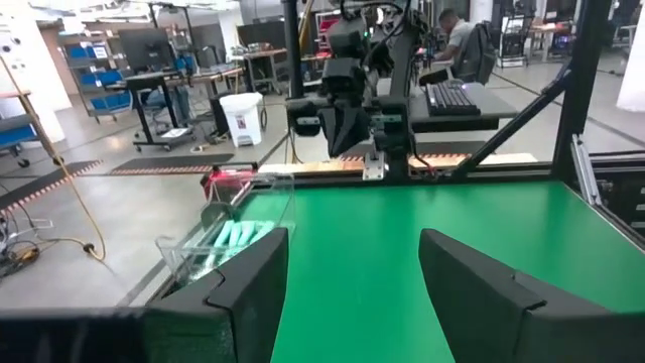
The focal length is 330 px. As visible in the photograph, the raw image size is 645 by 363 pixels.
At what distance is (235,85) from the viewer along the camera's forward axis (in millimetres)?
5183

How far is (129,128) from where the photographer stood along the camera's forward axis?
5336 millimetres

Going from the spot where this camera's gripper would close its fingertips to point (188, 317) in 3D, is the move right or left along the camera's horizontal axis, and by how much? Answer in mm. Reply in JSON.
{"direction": "left", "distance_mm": 28}

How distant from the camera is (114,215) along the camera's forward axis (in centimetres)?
279.8

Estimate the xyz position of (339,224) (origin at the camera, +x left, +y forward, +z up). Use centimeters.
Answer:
(-2.7, 65.6, -8.0)

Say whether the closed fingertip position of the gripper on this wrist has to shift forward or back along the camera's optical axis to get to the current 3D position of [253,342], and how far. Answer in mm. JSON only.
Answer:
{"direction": "back", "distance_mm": 39}

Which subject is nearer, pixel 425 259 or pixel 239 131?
pixel 425 259

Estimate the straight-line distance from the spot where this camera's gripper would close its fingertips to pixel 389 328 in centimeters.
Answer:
35.2

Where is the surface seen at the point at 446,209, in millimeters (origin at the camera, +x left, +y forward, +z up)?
(-246, 659, -50)

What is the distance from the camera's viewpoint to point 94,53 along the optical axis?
501.2 cm

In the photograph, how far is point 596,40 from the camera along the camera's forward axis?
1.960ft

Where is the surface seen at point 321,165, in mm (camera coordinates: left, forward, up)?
(10, 932, 53)

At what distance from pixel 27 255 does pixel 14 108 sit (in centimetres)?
255.1

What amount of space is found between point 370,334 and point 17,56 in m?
6.122

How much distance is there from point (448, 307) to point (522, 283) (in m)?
0.023

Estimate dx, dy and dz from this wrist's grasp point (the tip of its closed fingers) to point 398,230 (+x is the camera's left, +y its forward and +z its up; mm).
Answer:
(-127, 501, -67)

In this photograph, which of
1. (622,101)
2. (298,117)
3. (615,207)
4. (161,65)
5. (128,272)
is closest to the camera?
(298,117)

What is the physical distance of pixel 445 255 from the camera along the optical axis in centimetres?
8.6

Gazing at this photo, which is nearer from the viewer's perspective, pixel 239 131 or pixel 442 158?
pixel 442 158

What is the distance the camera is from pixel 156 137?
447.7 cm

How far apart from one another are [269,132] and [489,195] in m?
3.956

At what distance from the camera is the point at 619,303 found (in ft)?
1.348

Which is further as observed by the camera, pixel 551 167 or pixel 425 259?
pixel 551 167

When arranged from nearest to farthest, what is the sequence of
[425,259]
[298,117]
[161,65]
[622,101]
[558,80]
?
[425,259], [298,117], [558,80], [622,101], [161,65]

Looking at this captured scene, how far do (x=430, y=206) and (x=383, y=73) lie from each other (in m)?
0.286

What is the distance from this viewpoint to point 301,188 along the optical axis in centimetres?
83.0

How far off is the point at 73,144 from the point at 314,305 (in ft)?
19.739
